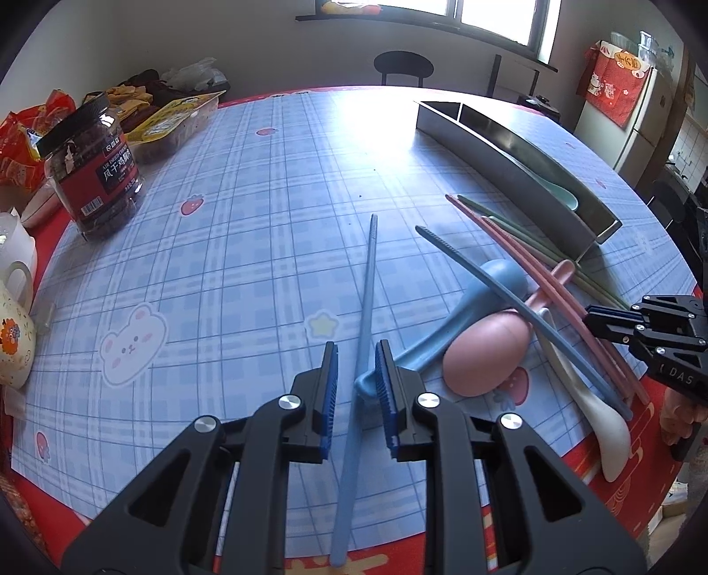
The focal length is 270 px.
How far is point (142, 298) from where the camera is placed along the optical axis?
15.7 cm

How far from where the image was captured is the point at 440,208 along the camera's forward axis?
0.220 m

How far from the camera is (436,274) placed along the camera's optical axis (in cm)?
17.8

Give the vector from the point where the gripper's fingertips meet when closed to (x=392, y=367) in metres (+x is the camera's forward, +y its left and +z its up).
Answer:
(-0.035, -0.014, 0.004)

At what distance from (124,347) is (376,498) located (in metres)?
0.181

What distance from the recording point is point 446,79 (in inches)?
41.69

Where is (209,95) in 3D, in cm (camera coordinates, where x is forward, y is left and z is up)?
(33.7, 25.0, 32.5)

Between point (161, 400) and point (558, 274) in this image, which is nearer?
point (161, 400)

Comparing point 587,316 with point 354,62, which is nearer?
point 587,316

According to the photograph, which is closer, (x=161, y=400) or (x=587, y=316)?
(x=161, y=400)

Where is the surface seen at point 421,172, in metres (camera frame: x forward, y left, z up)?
(0.253, -0.068, 0.113)

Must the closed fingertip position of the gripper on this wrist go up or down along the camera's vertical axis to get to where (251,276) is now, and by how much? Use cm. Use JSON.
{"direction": "up", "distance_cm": 4.0}

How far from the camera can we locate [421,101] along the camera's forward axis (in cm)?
29.3

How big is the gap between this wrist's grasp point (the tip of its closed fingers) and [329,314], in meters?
0.035

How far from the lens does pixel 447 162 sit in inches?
10.64

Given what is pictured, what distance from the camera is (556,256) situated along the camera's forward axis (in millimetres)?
187

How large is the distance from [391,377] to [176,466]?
2.93 inches

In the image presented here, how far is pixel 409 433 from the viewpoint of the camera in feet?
0.223

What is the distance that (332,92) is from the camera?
1.399 ft

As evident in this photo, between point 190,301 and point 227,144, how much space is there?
23.7 cm

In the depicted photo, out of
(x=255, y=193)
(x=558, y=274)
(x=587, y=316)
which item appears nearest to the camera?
(x=587, y=316)

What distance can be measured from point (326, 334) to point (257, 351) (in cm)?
4.0

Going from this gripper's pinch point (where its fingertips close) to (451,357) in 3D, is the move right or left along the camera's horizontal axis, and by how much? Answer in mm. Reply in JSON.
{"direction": "right", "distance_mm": 51}

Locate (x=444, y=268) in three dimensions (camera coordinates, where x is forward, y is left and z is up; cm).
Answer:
(18.1, -6.2, 1.1)

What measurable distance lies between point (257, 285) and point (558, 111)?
1.608 meters

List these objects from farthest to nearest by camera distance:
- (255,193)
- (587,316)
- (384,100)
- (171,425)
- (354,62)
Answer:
(354,62), (384,100), (255,193), (587,316), (171,425)

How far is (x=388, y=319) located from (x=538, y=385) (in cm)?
10.6
